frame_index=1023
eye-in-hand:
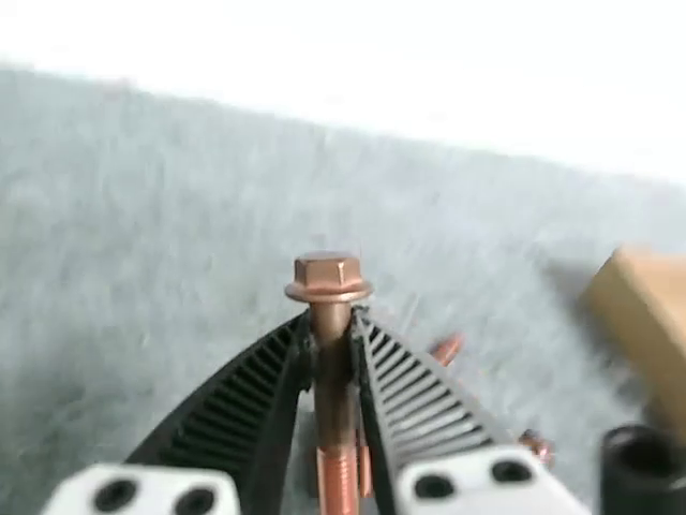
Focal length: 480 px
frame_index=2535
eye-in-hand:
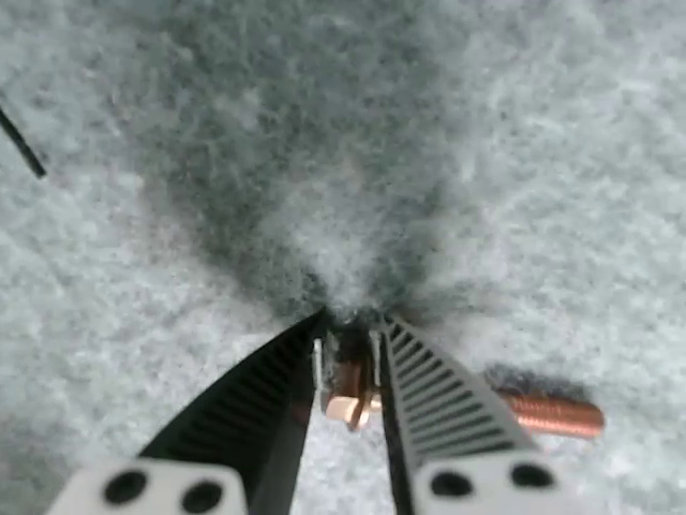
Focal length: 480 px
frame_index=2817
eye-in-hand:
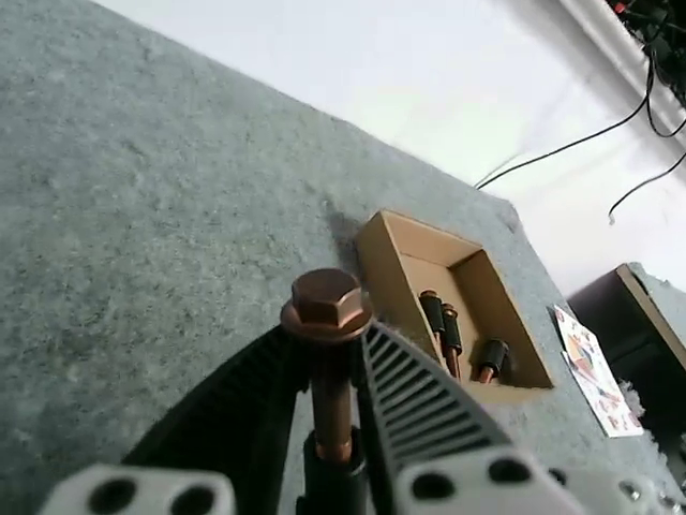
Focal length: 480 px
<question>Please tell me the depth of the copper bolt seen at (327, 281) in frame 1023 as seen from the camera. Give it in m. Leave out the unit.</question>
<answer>0.115</answer>
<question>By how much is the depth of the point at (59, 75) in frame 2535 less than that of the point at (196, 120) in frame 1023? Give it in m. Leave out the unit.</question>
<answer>0.261</answer>
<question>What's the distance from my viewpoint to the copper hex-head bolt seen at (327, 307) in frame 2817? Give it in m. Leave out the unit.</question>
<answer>0.116</answer>
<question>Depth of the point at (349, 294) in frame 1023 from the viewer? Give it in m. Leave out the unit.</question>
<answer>0.113</answer>
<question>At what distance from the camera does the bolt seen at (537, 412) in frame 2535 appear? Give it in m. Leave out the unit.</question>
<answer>0.123</answer>
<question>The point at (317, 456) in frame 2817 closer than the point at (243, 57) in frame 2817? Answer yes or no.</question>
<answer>Yes.</answer>
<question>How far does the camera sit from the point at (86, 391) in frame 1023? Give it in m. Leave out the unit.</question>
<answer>0.201</answer>
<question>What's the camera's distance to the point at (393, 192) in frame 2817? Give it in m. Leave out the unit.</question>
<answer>0.555</answer>
